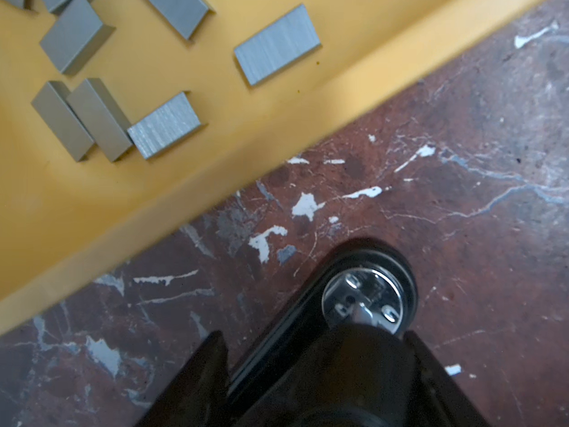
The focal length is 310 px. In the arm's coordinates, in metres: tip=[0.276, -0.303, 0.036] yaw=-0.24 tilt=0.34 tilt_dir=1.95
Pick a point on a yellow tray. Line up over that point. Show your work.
Yellow tray: at (9, 223)
Going straight down, the gripper lands at: (325, 296)
Offset right in the image ≈ -0.094 m
Offset up in the image ≈ 0.036 m
Image right, in the arm's axes = (cos(yaw), sin(yaw)) = (cos(-0.24), sin(-0.24)) = (0.971, -0.238)
Image up, in the arm's axes = (-sin(yaw), cos(yaw)) = (0.238, 0.971)
Move = offset right × image right + offset up × image up = -0.094 × (0.971, -0.238) + 0.036 × (0.238, 0.971) = (-0.083, 0.057) m
New position = tip + move = (0.276, -0.303) + (-0.083, 0.057) = (0.193, -0.246) m
Distance to move = √((-0.083)² + 0.057²) = 0.101 m
Lined up before moving (within 0.02 m)? 0.101 ≥ 0.02, so no
